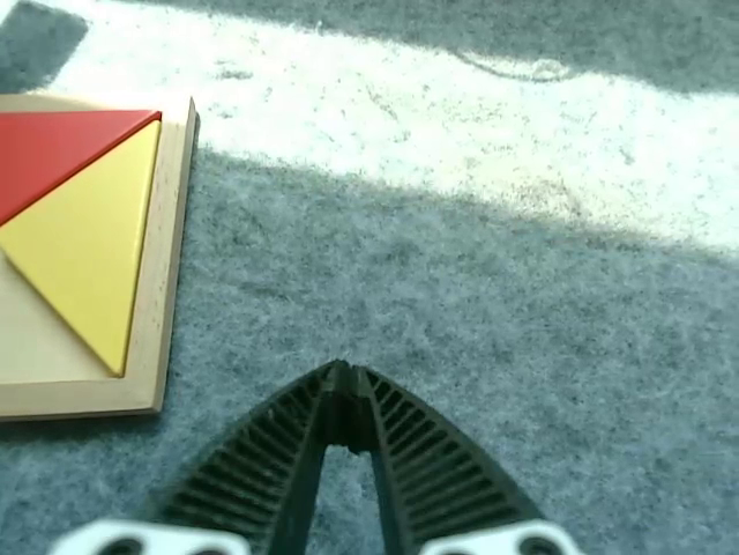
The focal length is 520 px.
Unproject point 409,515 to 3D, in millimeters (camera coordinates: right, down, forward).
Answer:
(4, 37, 82)

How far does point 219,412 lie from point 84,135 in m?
0.11

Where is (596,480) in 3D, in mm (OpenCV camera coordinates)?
(64, 60, 156)

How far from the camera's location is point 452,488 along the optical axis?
8.8cm

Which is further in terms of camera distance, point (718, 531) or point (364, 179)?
point (364, 179)

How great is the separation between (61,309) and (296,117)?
0.355 ft

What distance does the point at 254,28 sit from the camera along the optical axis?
22.8 centimetres

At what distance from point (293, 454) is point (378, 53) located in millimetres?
182

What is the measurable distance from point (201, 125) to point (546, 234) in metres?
0.14

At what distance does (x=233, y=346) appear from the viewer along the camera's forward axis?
0.17m

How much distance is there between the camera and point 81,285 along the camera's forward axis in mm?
164

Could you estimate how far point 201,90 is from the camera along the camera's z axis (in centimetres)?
21.1

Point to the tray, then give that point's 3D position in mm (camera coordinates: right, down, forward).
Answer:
(168,248), at (-71, -10, 171)

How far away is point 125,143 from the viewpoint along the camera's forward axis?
186 mm

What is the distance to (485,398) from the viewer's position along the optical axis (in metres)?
0.16

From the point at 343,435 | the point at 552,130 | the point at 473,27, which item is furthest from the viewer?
the point at 473,27

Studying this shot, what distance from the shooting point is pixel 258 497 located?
8.5cm

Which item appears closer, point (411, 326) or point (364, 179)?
point (411, 326)
